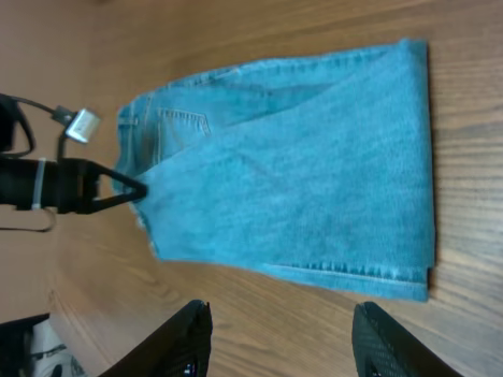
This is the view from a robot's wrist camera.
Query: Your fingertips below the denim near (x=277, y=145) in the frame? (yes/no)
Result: yes
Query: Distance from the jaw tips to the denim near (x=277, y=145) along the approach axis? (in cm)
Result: 31.2
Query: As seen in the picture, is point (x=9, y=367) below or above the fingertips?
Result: below
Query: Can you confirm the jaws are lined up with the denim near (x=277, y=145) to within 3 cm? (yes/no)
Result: no
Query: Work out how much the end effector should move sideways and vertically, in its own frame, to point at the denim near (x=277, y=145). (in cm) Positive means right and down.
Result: -0.5, 4.6
